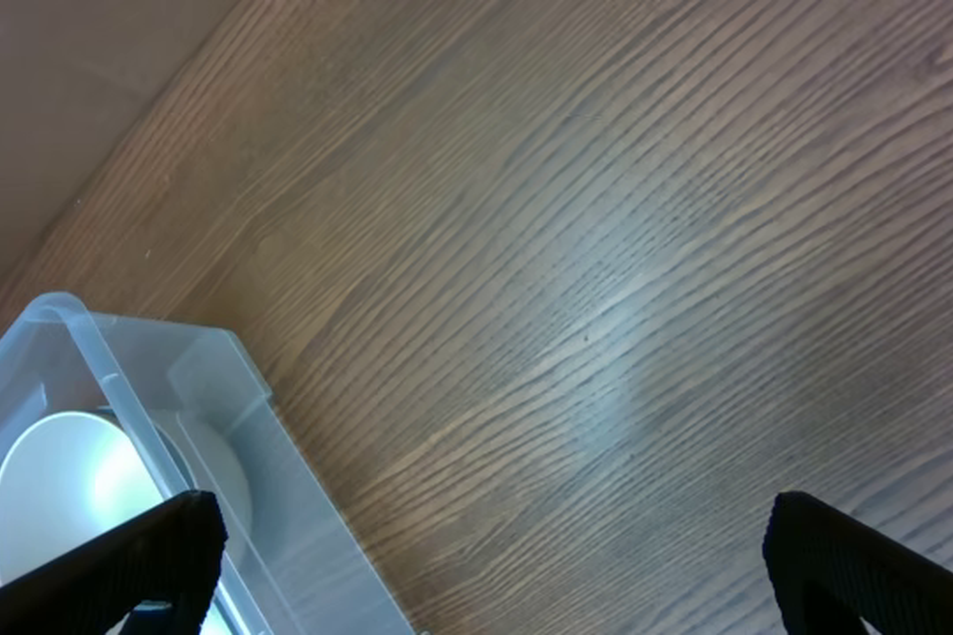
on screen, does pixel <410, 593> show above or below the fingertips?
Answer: below
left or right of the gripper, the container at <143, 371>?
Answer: left
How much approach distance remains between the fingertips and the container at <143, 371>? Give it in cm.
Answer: 23.3 cm
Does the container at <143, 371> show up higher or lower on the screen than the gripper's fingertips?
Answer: higher
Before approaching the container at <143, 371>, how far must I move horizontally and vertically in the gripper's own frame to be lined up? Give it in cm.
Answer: left 21.3 cm, down 10.7 cm
